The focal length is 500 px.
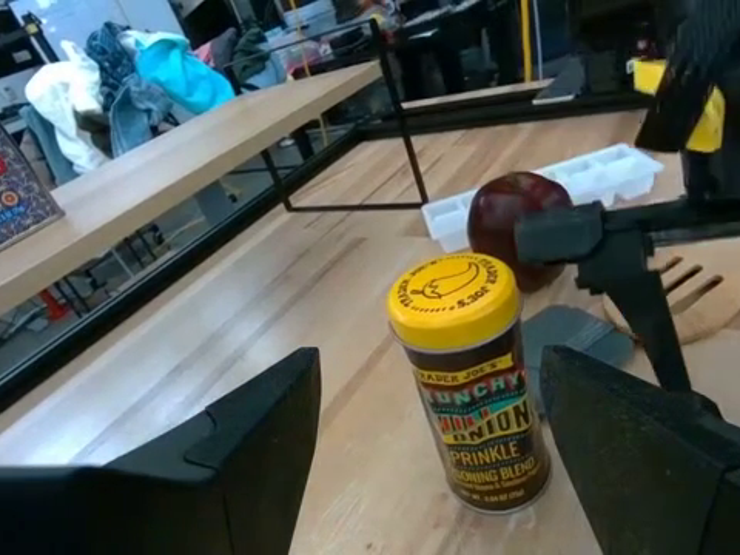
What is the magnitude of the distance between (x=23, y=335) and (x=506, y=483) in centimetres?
346.2

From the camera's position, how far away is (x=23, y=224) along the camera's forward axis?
30.9 cm

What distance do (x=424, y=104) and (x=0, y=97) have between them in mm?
3090

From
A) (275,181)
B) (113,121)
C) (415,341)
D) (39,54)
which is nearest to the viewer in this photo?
(415,341)

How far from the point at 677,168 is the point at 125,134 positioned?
1.263 m

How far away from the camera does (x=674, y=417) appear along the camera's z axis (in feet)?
0.226

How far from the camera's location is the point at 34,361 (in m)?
0.483

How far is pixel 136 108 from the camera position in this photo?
1.287 m

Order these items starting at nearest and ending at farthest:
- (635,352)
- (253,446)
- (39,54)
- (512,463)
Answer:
(253,446)
(512,463)
(635,352)
(39,54)

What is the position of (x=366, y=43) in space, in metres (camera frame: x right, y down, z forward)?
(-0.016, -0.993, 2.126)

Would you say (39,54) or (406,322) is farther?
(39,54)

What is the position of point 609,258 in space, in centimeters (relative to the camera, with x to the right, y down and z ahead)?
(9.3, -0.7, 19.2)

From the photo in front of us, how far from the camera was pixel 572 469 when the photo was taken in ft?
0.293

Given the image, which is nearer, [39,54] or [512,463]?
[512,463]

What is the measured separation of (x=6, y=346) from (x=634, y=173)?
341.9cm

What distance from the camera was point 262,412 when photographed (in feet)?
0.236

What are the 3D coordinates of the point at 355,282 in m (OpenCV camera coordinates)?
(-0.013, 0.005, 0.442)

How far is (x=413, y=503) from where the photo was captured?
243 mm

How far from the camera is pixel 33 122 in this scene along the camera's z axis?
1.422 m

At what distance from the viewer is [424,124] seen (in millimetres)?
744

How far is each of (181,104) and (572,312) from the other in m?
1.303

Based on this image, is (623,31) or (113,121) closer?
(623,31)

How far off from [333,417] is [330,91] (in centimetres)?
25.9
